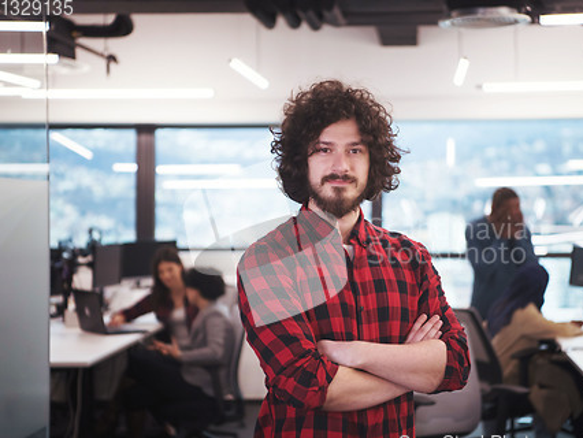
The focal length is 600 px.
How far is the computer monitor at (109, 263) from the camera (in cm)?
430.7
